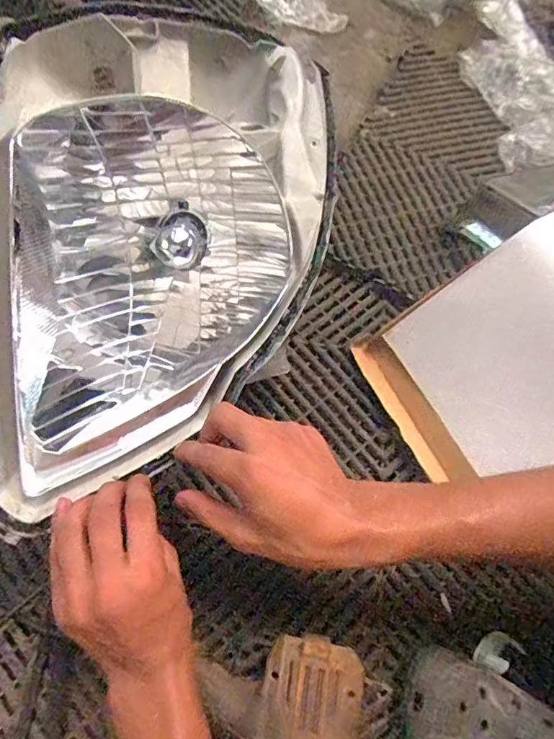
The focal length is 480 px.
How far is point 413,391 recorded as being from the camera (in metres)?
0.49

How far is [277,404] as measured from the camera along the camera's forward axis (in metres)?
0.49

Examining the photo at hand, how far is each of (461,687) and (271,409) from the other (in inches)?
11.05

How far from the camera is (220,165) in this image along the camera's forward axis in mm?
411

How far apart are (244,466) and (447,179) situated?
0.48 m

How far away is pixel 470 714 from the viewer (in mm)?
361

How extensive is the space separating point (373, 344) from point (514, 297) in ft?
0.44

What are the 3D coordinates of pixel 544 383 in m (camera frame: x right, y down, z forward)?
(0.235, 0.014, 0.440)

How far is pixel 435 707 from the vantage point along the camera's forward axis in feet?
1.19

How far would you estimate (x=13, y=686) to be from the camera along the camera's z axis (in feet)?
1.18

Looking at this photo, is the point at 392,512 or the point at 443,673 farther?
the point at 443,673

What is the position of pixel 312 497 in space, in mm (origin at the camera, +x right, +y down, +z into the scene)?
(22, 83, 308)

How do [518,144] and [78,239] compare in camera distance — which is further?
[518,144]

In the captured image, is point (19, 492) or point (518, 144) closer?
point (19, 492)

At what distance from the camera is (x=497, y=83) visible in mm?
670

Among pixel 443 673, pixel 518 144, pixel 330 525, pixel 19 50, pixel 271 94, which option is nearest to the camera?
pixel 330 525

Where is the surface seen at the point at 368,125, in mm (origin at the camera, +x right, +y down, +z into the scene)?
(114, -306, 631)

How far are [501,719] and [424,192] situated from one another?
52.5 centimetres

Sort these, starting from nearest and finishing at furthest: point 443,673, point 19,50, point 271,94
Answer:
1. point 19,50
2. point 443,673
3. point 271,94

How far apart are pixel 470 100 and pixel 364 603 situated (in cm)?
62.8

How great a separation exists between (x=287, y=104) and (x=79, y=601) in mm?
429

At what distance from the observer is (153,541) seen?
299mm

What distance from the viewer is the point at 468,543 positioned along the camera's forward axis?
1.015 feet
